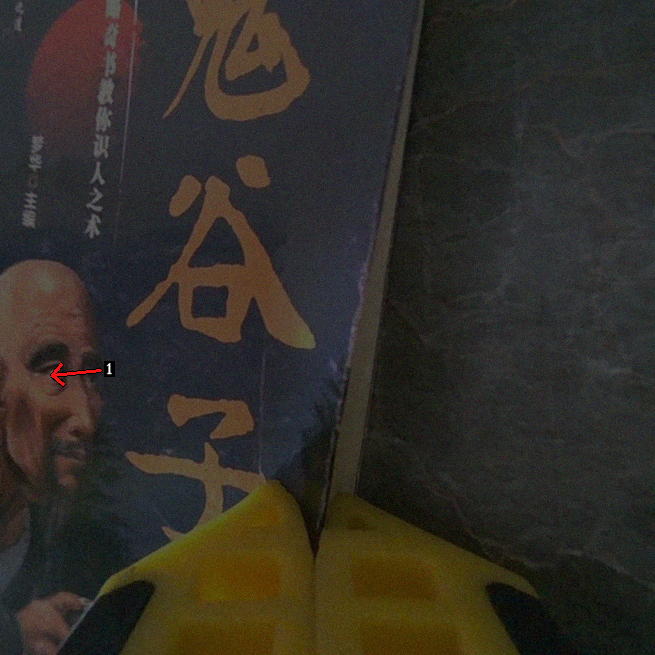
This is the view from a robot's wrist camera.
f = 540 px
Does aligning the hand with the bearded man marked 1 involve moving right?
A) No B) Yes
A
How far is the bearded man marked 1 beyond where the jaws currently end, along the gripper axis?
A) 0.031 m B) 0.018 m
A
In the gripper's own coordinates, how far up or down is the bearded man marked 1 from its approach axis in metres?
up by 0.011 m
